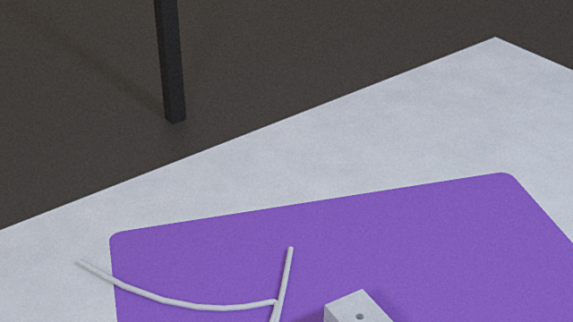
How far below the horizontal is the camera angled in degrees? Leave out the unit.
34
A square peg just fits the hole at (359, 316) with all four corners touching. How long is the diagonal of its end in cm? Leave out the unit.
0.8
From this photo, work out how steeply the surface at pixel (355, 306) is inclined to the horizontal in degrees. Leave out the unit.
0
